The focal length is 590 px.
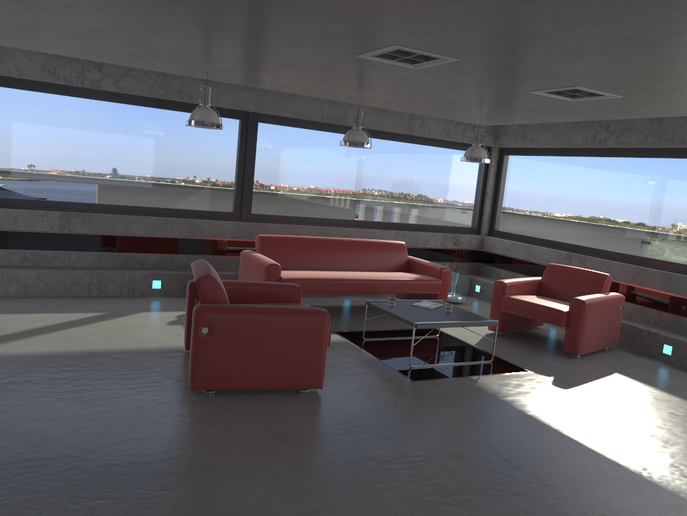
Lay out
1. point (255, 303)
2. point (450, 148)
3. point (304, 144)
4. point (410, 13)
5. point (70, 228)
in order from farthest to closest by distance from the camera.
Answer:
point (450, 148), point (304, 144), point (70, 228), point (255, 303), point (410, 13)

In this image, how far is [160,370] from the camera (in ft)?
16.0

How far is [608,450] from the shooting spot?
4181 millimetres

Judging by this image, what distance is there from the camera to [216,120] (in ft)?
20.1

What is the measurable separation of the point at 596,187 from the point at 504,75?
167 inches

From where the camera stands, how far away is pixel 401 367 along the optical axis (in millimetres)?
5614

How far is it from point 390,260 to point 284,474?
519 cm

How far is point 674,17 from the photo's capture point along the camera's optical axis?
293cm

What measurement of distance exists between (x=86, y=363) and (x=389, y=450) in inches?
104

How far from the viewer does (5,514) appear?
277cm

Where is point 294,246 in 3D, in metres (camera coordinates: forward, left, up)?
(7.70, 0.64, 0.14)

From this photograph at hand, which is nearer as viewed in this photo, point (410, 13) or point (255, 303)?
point (410, 13)

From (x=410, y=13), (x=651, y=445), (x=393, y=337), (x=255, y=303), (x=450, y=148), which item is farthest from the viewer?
(x=450, y=148)

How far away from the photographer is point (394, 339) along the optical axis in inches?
259

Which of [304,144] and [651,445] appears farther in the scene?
[304,144]

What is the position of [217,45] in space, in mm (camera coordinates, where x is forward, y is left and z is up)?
(4718, 1003, 1684)

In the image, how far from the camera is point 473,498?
3.35 metres

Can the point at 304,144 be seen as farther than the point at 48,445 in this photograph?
Yes

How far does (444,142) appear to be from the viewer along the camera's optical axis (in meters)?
9.57

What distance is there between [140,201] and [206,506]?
17.8 ft

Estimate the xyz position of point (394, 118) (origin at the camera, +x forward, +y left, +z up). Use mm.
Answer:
(8997, -776, 2105)

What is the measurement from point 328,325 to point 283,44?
7.06ft

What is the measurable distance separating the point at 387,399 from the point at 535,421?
3.75 ft
